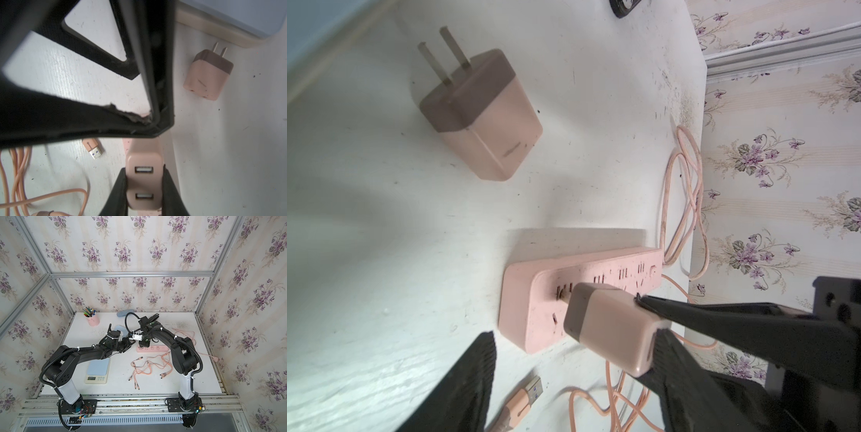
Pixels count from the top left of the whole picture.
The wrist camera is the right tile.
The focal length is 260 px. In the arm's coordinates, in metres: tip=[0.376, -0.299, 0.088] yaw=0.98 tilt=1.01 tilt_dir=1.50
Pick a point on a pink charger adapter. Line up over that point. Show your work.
Pink charger adapter: at (606, 329)
Where the gripper would land: (462, 294)
Error right in the image ≈ 0.032 m
Error up in the image ≈ -0.011 m
Image right, in the arm's axes = (cos(yaw), sin(yaw)) = (cos(0.98), sin(0.98)) = (0.557, 0.830)
Image up, in the arm's axes = (-sin(yaw), cos(yaw)) = (-0.830, 0.557)
Move = error right × image right + error up × image up = 0.032 × (0.557, 0.830) + (-0.011) × (-0.830, 0.557) = (0.027, 0.020) m
New position = tip + move = (0.376, -0.299) + (0.027, 0.020) = (0.403, -0.279) m
Length of the move = √(0.027² + 0.020²) = 0.034 m
Lined up already (within 0.02 m)? 0.034 ≥ 0.02, so no
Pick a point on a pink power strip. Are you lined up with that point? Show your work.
Pink power strip: at (542, 296)
Where the gripper would land: (462, 294)
Error right in the image ≈ 0.033 m
Error up in the image ≈ -0.006 m
Image right, in the arm's axes = (cos(yaw), sin(yaw)) = (cos(0.98), sin(0.98)) = (0.557, 0.830)
Image up, in the arm's axes = (-sin(yaw), cos(yaw)) = (-0.830, 0.557)
Move = error right × image right + error up × image up = 0.033 × (0.557, 0.830) + (-0.006) × (-0.830, 0.557) = (0.023, 0.024) m
New position = tip + move = (0.376, -0.299) + (0.023, 0.024) = (0.399, -0.275) m
Length of the move = √(0.023² + 0.024²) = 0.033 m
Lined up (within 0.02 m)? 0.033 ≥ 0.02, so no
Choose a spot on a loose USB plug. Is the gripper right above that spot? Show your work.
Loose USB plug: at (526, 393)
Where the gripper would land: (462, 294)
Error right in the image ≈ 0.043 m
Error up in the image ≈ -0.077 m
Image right, in the arm's axes = (cos(yaw), sin(yaw)) = (cos(0.98), sin(0.98)) = (0.557, 0.830)
Image up, in the arm's axes = (-sin(yaw), cos(yaw)) = (-0.830, 0.557)
Move = error right × image right + error up × image up = 0.043 × (0.557, 0.830) + (-0.077) × (-0.830, 0.557) = (0.088, -0.007) m
New position = tip + move = (0.376, -0.299) + (0.088, -0.007) = (0.464, -0.306) m
Length of the move = √(0.088² + (-0.007)²) = 0.088 m
Lined up (within 0.02 m)? 0.088 ≥ 0.02, so no
